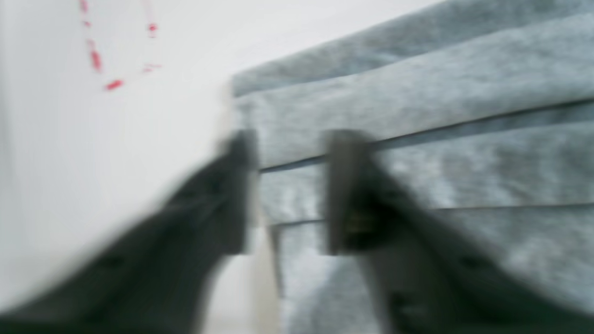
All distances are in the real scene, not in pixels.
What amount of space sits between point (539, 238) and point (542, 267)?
15 mm

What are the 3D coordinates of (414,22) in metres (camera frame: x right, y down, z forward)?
(0.077, -0.095, 0.191)

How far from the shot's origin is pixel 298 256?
197 mm

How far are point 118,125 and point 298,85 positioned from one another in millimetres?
188

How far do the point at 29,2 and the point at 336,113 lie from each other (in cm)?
41.3

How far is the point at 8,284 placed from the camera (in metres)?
0.348

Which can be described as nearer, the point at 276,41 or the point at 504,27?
the point at 504,27

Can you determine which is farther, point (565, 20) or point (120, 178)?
point (120, 178)

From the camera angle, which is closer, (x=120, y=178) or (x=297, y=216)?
(x=297, y=216)

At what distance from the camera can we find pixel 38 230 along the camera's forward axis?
0.327m

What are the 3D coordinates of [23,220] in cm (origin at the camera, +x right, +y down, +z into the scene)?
(-32.0, 6.3, 33.7)

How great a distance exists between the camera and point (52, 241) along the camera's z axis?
317 millimetres

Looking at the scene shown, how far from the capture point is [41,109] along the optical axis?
0.329 m

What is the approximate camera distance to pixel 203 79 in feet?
0.816

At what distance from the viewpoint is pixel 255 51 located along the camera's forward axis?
0.232 m

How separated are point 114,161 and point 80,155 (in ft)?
0.169

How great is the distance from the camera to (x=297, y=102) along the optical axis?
0.215 m

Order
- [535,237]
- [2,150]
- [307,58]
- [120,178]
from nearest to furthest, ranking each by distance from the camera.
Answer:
[535,237]
[307,58]
[120,178]
[2,150]

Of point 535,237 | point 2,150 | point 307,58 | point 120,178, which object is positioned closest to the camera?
point 535,237

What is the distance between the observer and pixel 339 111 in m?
0.194

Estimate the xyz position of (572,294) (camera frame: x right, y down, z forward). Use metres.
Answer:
(0.137, 0.064, 0.144)

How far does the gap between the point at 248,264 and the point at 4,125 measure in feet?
1.223

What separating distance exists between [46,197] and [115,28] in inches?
7.96
